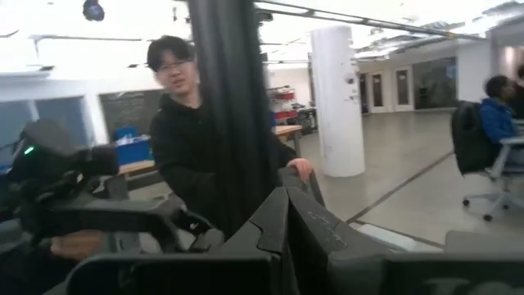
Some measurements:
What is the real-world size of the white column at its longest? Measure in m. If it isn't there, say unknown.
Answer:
2.08
